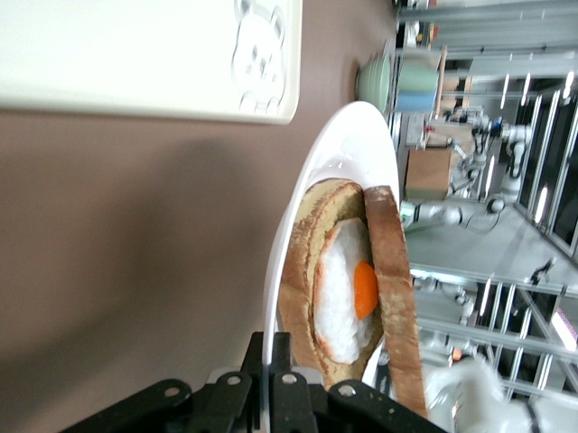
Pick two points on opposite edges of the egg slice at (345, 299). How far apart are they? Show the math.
True span ≈ 8.2 cm
Edge pixels: (345, 220), (345, 363)
Span in pixels = 363 − 220 = 143 px
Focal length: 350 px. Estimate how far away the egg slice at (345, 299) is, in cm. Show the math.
Depth = focal length × true span / span in pixels = 350 × 8.2 / 143 = 20.1 cm
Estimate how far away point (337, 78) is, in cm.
60.9
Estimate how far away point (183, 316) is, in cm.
27.3
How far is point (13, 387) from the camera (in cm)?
15.9
